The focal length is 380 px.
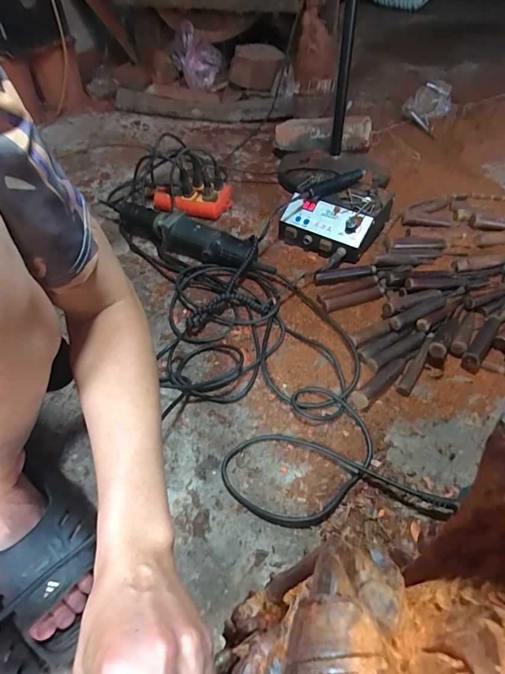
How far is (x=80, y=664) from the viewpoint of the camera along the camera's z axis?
9.09 inches

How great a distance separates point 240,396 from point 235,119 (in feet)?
3.50

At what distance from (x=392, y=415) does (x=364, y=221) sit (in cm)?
38.9

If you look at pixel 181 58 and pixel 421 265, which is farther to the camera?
pixel 181 58

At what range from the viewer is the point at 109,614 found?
23.3 cm

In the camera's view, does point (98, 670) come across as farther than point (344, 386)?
No

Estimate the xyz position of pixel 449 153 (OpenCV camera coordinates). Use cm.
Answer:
(55.0, -51.0, 107.2)

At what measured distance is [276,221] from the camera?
873 mm

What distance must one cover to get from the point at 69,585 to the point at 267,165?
1.03 m

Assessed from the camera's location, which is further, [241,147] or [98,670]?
[241,147]

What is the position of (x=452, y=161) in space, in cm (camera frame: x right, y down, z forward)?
(54.2, -47.5, 104.4)

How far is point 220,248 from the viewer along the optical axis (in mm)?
757

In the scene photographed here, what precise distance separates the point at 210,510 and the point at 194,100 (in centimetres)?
133.3

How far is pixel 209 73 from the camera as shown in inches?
52.75

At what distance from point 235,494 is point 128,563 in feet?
0.82

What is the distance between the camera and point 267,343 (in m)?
0.65

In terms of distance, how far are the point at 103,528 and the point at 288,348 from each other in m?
0.42

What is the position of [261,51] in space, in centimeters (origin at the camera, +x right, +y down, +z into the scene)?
(3.0, -97.0, 130.9)

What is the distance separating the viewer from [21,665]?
1.225ft

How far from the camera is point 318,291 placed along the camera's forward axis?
73.0 cm

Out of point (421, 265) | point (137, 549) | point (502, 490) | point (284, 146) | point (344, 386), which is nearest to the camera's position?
point (502, 490)

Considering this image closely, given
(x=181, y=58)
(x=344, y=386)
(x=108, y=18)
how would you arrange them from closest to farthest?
(x=344, y=386) → (x=181, y=58) → (x=108, y=18)

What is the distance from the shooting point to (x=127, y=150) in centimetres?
117.9
